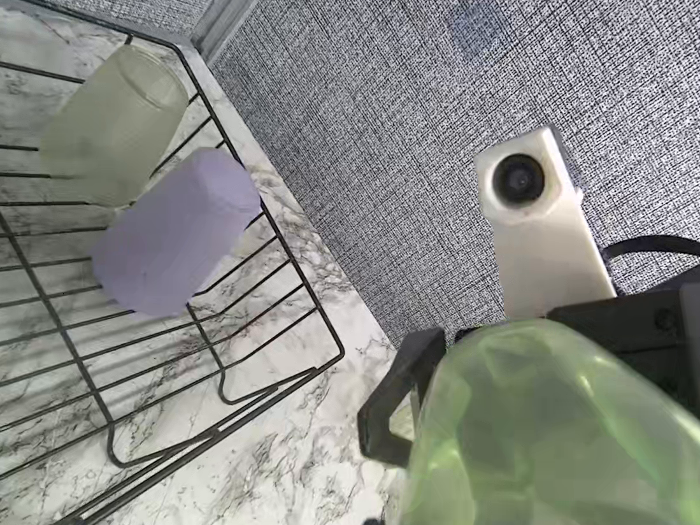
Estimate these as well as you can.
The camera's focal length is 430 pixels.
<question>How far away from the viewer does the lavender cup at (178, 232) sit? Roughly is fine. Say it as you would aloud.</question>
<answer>Three hundred forty-one millimetres.</answer>
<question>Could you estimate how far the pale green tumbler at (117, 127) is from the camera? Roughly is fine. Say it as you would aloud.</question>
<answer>Three hundred sixty-six millimetres.</answer>
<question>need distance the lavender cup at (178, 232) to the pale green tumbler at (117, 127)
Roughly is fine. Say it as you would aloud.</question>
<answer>Ninety-eight millimetres.</answer>
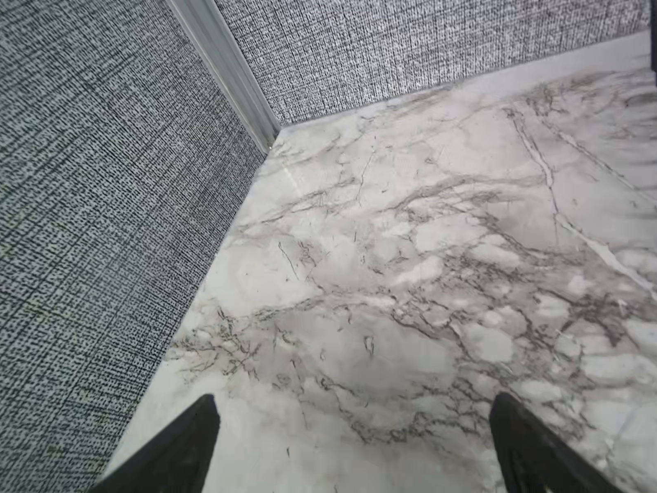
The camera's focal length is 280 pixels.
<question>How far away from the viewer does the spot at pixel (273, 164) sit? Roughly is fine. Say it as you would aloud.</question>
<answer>Four hundred twenty-five millimetres.</answer>
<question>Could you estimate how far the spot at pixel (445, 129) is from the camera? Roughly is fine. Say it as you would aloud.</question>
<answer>Three hundred thirteen millimetres.</answer>
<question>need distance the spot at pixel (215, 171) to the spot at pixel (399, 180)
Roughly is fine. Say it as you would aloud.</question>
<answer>Three hundred millimetres.</answer>
